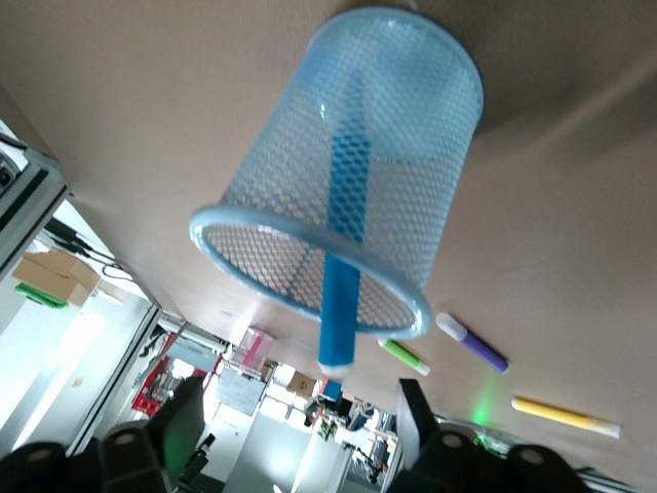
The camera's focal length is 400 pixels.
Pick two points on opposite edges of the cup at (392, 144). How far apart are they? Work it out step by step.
Physical size ≈ 12.4 cm
Endpoints: (288, 306), (458, 43)
Size in the image = sqrt((458 - 288)^2 + (306 - 43)^2) = 313 px
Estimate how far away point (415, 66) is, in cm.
12.9
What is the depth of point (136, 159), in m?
0.35
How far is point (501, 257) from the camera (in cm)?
26.2
